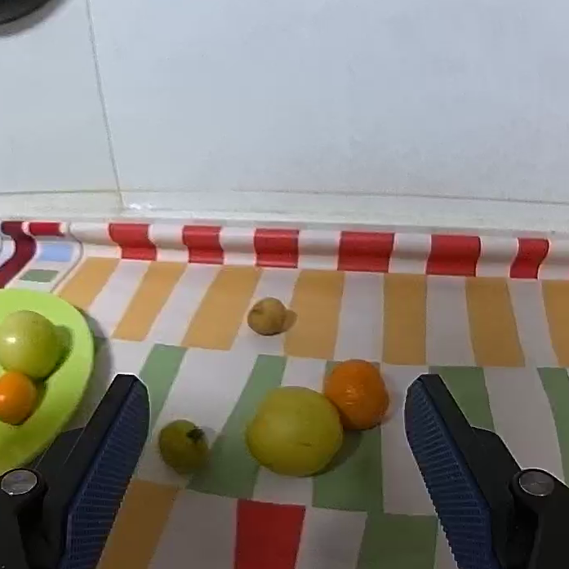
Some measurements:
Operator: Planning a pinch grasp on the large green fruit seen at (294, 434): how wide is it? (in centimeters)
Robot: Around 4.5 cm
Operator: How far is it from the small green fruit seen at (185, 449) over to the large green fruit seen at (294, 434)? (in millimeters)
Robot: Around 61 mm
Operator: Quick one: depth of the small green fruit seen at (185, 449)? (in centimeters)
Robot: Around 25.2 cm
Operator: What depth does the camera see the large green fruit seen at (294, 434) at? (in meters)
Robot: Around 0.238 m
